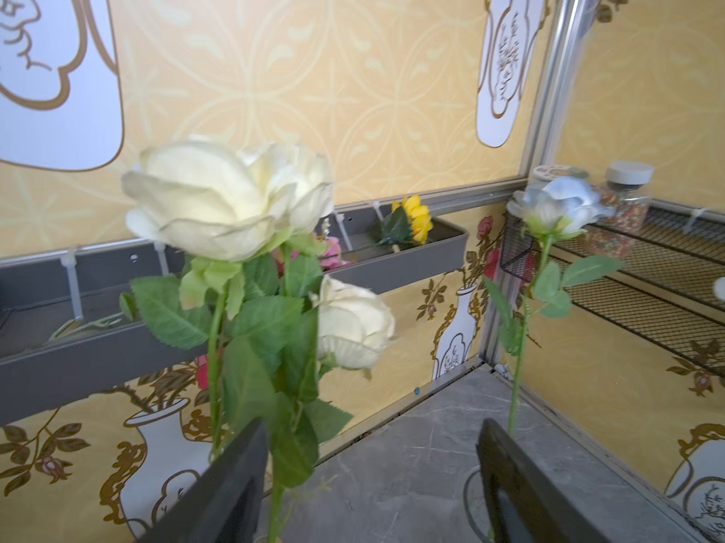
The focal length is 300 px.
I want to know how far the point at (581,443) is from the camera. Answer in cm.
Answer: About 56.2 centimeters.
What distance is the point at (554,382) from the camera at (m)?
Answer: About 0.659 meters.
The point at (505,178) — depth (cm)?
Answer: About 57.4 centimeters.
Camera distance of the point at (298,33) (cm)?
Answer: About 30.7 centimeters.
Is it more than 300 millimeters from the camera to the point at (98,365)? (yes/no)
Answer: No.
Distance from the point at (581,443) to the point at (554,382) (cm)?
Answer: About 12.1 centimeters.
